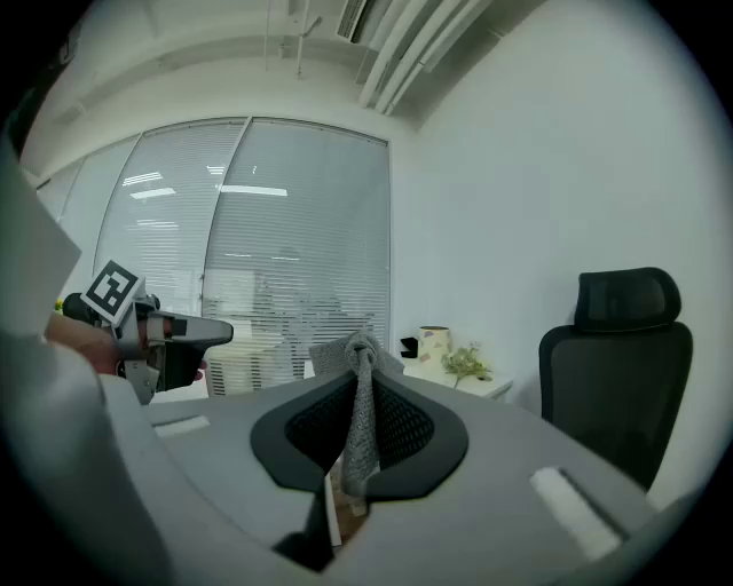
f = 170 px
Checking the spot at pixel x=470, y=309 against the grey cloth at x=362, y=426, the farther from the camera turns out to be the spot at pixel x=470, y=309.
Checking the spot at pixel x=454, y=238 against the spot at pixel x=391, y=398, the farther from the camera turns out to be the spot at pixel x=454, y=238.
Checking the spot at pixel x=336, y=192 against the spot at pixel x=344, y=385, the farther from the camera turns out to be the spot at pixel x=336, y=192.
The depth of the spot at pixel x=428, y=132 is 40.3 inches.
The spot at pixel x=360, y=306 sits 40.1 inches from the camera.
